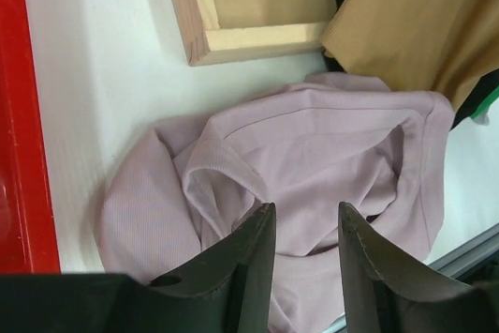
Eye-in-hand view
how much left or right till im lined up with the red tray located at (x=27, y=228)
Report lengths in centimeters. Left: 14.8 cm
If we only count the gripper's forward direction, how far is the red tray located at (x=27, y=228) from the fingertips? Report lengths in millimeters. Approx. 14 mm
